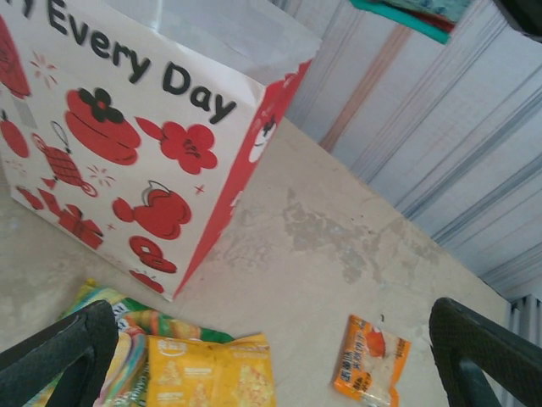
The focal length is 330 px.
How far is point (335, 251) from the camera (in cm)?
48.6
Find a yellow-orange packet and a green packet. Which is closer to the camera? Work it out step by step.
Yellow-orange packet: at (371, 364), depth ≈ 38.1 cm
Green packet: at (138, 321), depth ≈ 29.9 cm
Depths: 29.9 < 38.1
Closer: green packet
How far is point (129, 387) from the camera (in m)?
0.27
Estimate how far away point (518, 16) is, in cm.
15.1
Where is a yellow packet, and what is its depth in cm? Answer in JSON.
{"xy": [195, 373], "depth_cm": 27.8}
